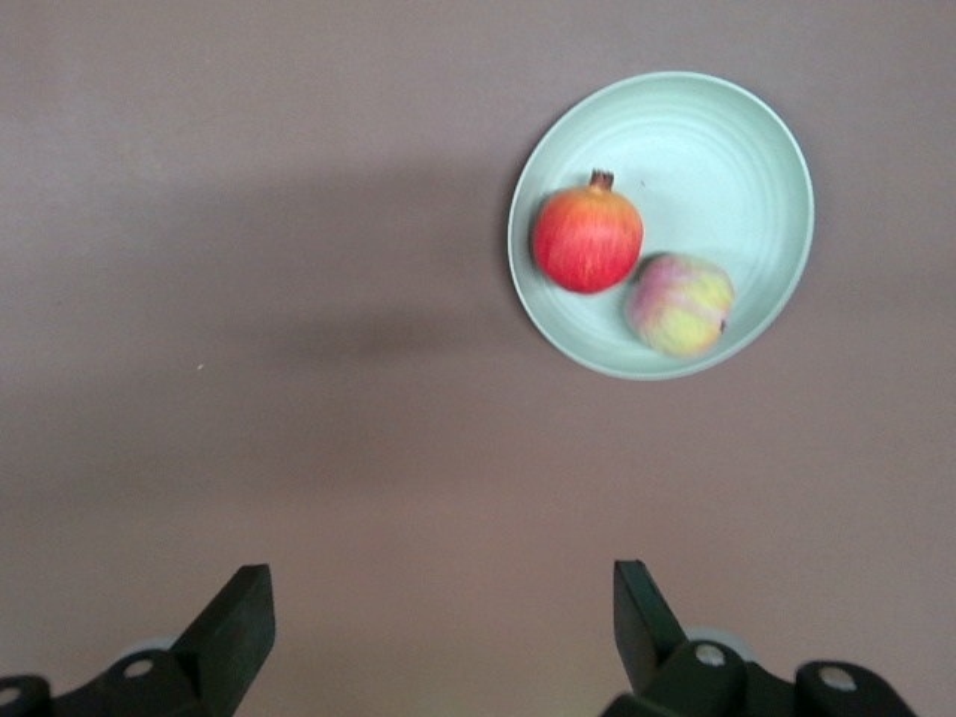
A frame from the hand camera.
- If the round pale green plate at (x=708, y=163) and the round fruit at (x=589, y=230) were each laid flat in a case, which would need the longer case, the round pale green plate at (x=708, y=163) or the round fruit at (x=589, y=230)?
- The round pale green plate.
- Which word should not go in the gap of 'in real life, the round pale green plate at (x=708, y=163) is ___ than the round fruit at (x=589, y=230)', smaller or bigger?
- Smaller.
